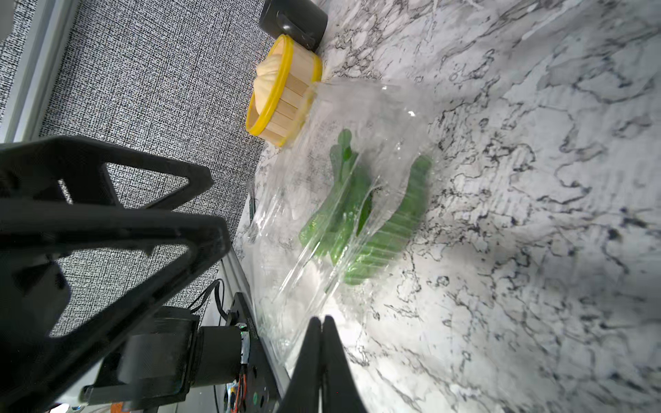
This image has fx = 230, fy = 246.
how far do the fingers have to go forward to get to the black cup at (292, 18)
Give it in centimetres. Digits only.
40.0
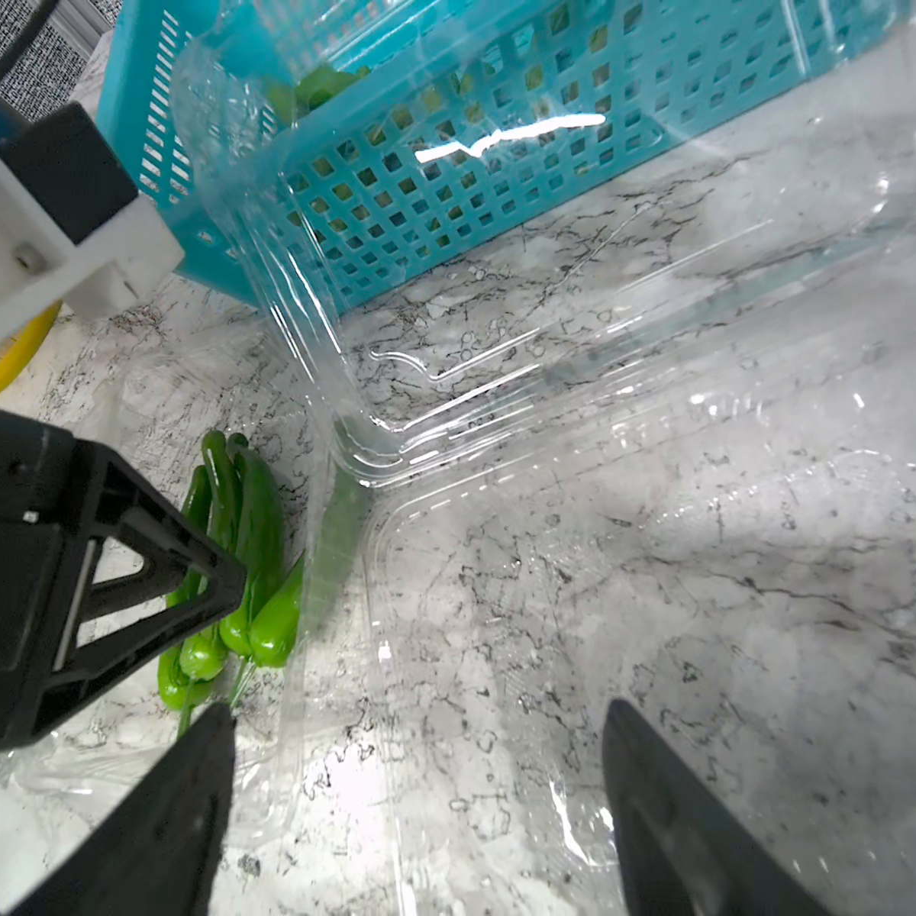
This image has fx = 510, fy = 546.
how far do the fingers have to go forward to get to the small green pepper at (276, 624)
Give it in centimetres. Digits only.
8.6
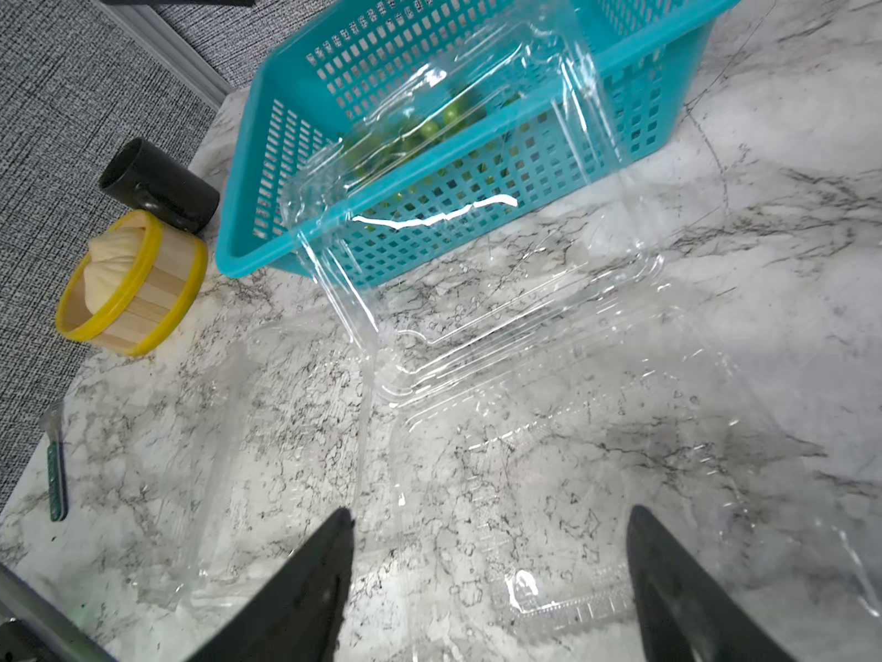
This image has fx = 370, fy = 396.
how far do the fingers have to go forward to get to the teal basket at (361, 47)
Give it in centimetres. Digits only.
37.0
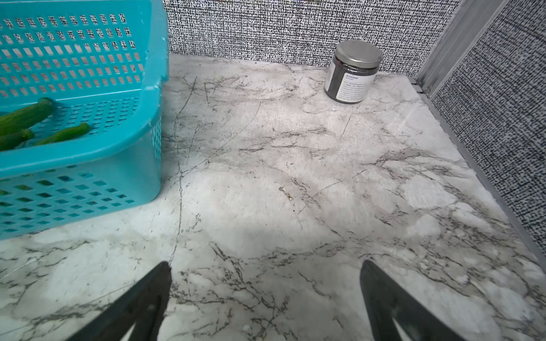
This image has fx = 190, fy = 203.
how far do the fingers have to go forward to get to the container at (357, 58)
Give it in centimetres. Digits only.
22.9
